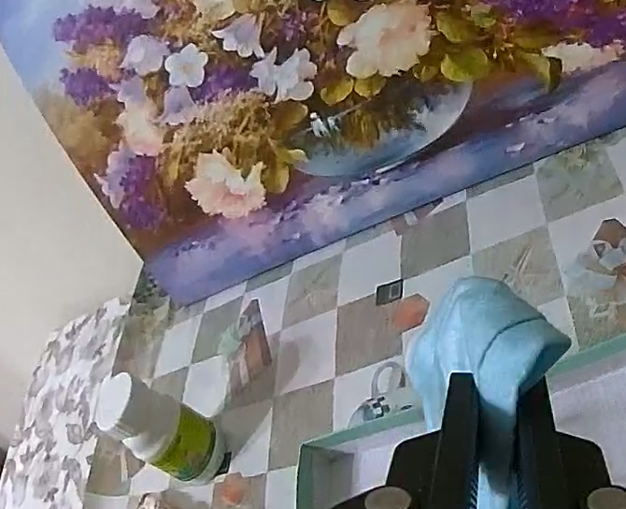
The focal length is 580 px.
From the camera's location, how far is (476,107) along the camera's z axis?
0.433 meters

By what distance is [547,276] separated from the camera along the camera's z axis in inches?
14.30

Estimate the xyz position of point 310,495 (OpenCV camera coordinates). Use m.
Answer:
(-0.009, 0.154, 0.353)

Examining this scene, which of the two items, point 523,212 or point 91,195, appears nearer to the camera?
point 523,212

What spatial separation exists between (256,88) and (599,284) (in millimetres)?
316

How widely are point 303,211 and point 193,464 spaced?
0.243 meters

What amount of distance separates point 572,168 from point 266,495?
1.133ft

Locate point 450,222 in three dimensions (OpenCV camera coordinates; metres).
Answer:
(0.112, -0.026, 0.460)

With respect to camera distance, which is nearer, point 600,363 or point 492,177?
point 600,363

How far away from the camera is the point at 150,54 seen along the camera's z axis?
0.483 meters

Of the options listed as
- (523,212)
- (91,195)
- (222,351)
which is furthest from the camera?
(91,195)

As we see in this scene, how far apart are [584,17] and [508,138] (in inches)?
4.61

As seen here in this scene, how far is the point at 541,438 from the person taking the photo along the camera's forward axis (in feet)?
0.295

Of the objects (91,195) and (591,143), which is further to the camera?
(91,195)

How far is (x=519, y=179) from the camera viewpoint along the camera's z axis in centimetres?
44.3

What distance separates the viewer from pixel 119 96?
1.689 feet

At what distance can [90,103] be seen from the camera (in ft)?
1.733

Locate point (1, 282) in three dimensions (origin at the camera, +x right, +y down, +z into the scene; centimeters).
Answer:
(-53.0, 4.7, 85.9)

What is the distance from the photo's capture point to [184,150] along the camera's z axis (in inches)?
20.84

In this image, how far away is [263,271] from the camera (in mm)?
585

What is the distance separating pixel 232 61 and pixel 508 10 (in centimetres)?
23.0

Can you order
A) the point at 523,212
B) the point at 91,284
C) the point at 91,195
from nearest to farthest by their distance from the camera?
the point at 523,212 → the point at 91,195 → the point at 91,284

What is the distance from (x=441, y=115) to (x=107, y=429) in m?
0.357
